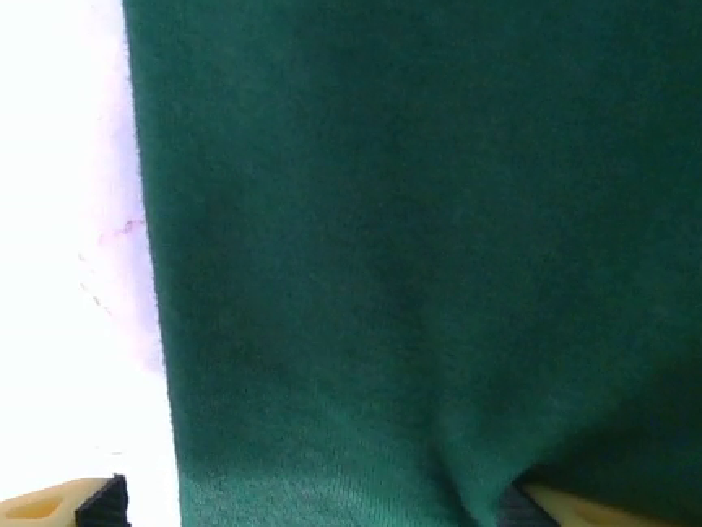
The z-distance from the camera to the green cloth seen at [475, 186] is 8 cm.
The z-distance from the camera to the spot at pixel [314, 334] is 9 cm.
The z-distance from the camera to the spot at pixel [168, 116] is 8 cm.
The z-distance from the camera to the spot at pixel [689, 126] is 7 cm.
